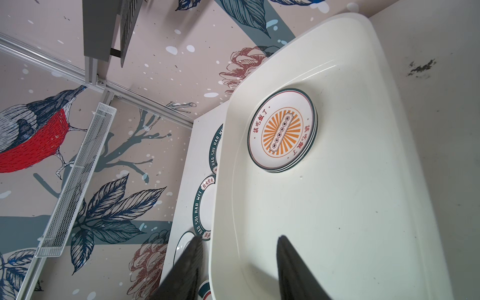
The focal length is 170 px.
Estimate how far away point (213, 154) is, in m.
0.595
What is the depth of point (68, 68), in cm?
59.6
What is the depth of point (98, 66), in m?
0.601
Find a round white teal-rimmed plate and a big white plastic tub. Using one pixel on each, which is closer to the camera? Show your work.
Round white teal-rimmed plate: pixel (284, 122), depth ≈ 38.3 cm
Big white plastic tub: pixel (349, 205), depth ≈ 26.0 cm
Depths: 26.0 < 38.3
Closer: big white plastic tub
